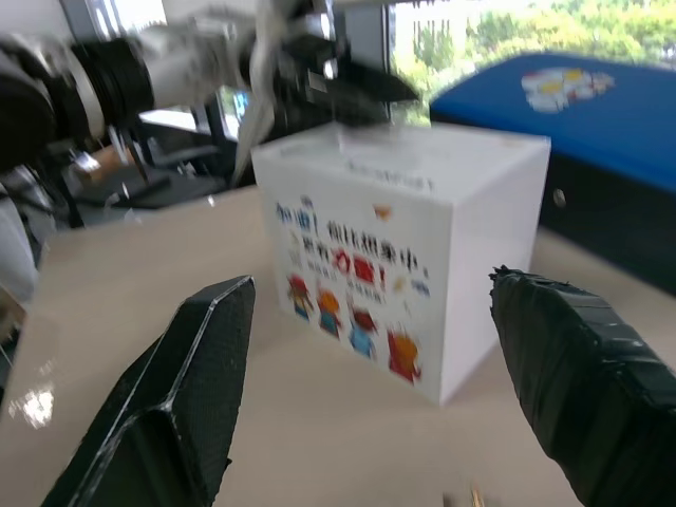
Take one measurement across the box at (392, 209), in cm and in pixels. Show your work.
Real span ~ 17.1 cm
Edges: (371, 361), (405, 127)
Apparent span = sqrt((405 - 371)**2 + (361 - 127)**2) = 236 px
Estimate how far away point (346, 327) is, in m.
0.30
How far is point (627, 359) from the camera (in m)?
0.06
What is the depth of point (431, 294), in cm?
23.3
